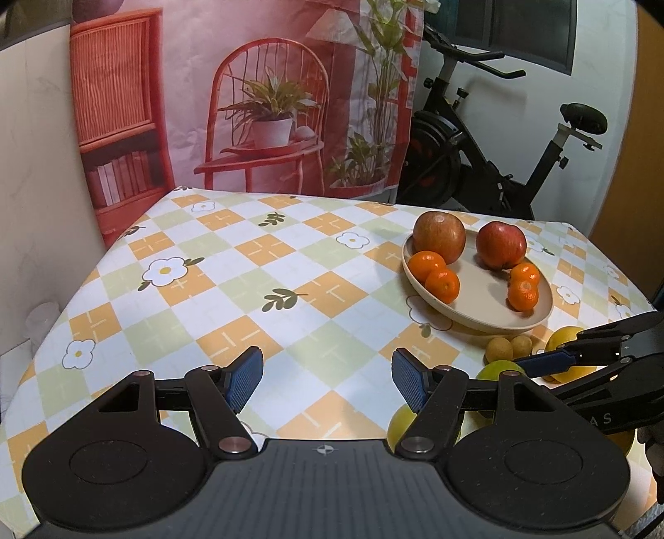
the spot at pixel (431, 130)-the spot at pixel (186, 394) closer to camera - the spot at pixel (186, 394)
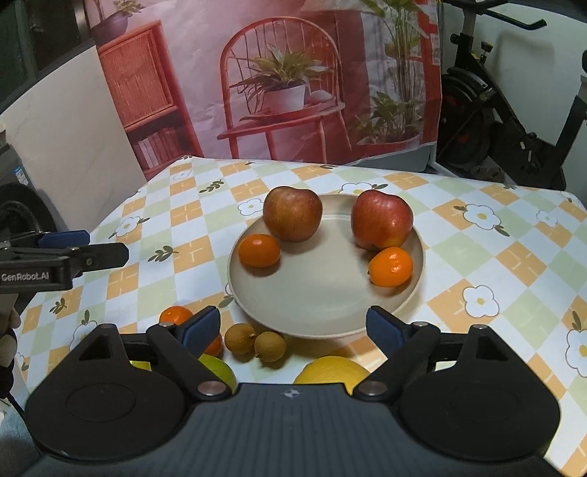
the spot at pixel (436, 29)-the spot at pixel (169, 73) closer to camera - the spot at pixel (169, 73)
